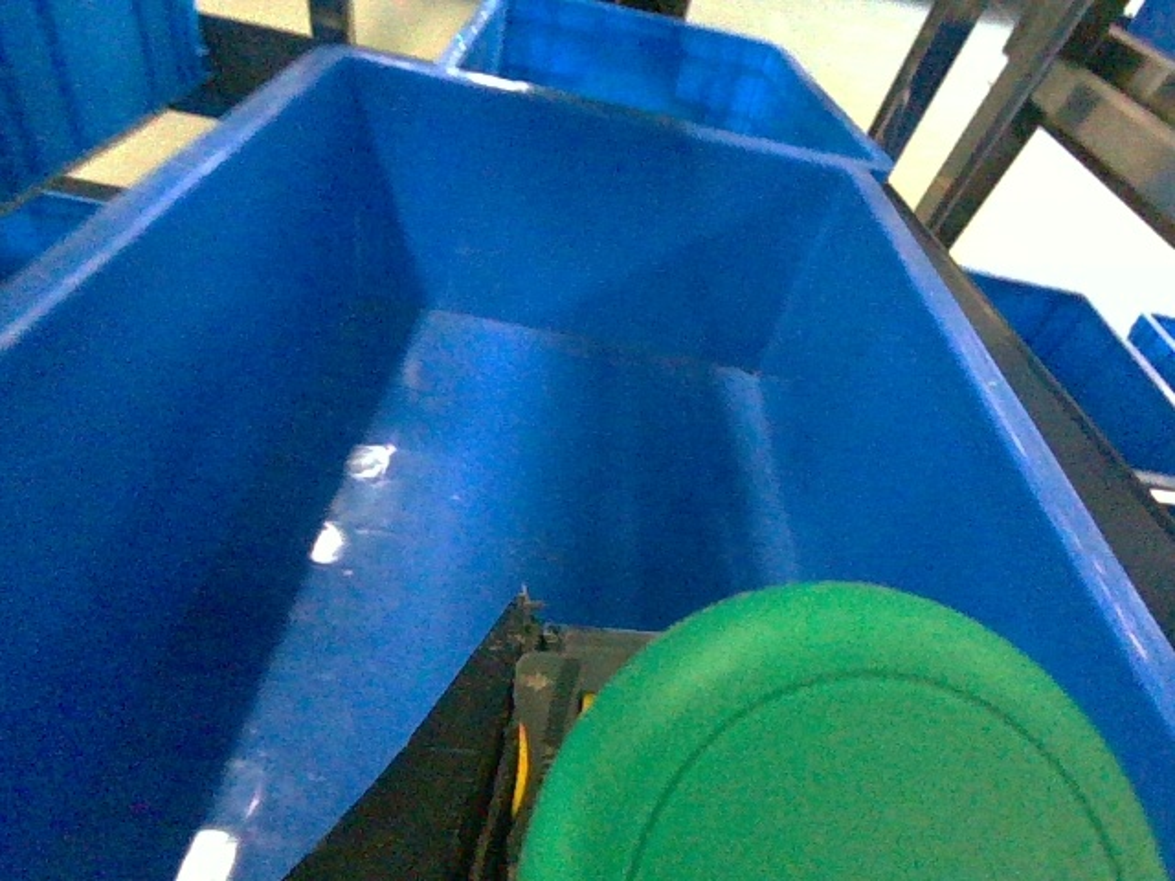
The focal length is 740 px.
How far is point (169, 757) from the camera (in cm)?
29.3
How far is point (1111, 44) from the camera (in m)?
0.747
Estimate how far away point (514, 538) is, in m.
0.414
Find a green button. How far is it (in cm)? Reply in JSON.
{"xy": [847, 755], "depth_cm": 6.0}
